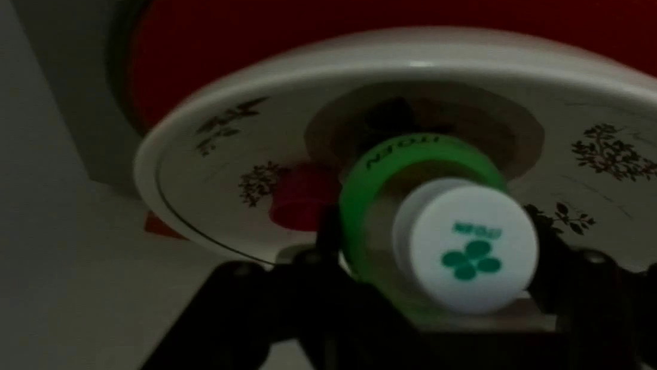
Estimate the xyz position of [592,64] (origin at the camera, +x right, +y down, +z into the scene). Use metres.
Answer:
(0.079, -0.036, 0.128)

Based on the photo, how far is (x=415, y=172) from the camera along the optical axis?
14.2cm

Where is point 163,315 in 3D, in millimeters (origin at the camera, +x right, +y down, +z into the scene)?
(-193, 152, 524)

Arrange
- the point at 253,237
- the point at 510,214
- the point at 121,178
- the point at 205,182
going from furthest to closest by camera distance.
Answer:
the point at 121,178, the point at 253,237, the point at 205,182, the point at 510,214

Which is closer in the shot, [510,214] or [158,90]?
[510,214]

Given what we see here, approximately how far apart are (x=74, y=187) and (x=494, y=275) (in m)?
0.517

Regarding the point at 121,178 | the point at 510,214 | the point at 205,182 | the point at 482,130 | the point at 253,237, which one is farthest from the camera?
the point at 121,178

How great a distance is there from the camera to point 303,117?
27.0cm

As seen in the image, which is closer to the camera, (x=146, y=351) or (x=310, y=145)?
(x=310, y=145)

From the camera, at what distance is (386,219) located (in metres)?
0.140

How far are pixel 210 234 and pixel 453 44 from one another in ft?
0.841

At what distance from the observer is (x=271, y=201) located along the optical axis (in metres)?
0.358

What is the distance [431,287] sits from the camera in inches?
4.70

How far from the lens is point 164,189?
258 millimetres

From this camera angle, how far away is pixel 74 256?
50.8 centimetres

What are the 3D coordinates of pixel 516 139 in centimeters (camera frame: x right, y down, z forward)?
(11.6, -2.8, 26.6)

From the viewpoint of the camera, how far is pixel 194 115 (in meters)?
0.172

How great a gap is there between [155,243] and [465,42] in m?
0.480

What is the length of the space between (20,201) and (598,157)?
557 mm

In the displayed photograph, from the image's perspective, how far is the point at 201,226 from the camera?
32.6cm

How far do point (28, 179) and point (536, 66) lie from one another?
54.3 cm

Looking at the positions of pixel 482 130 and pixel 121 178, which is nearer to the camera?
pixel 482 130

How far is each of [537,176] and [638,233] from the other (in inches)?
2.78
